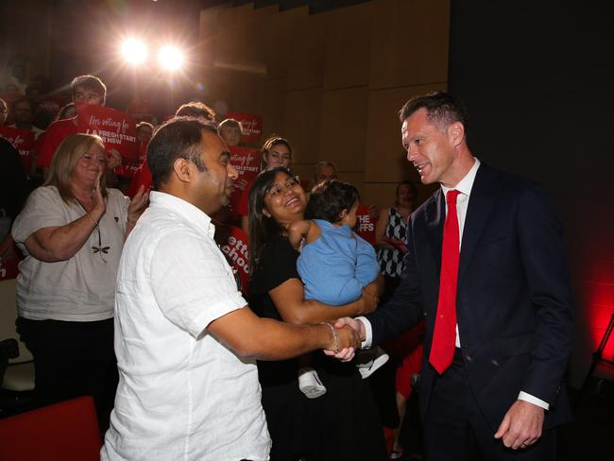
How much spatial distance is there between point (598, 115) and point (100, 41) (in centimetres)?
988

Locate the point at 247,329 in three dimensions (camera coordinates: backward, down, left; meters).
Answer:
(-1.25, 0.27, 0.16)

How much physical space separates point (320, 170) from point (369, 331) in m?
3.34

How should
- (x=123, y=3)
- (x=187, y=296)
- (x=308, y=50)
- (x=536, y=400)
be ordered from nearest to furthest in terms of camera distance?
(x=187, y=296), (x=536, y=400), (x=308, y=50), (x=123, y=3)

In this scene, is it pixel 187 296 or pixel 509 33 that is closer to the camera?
pixel 187 296

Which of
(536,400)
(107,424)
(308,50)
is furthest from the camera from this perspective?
(308,50)

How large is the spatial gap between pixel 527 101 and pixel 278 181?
13.7 feet

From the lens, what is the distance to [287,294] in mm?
2143

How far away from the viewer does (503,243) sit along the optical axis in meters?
1.72

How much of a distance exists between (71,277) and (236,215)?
197cm

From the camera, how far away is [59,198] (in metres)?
2.56

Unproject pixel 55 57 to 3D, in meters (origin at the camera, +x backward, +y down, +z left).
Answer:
(-9.98, -3.75, 5.44)

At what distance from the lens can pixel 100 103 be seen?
12.4 ft

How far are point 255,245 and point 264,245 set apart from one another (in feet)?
0.72

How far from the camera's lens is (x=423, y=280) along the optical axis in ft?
6.56

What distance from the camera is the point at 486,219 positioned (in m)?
1.76

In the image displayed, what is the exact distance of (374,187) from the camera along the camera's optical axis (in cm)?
702

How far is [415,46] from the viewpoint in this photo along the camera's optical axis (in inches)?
259

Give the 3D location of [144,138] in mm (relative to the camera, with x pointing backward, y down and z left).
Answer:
(-5484, -1093, 1934)

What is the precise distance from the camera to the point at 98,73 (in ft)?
33.4

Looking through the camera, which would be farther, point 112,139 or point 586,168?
point 586,168

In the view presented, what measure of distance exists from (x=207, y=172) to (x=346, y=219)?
4.95ft

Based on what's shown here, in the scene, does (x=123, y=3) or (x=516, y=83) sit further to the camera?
(x=123, y=3)
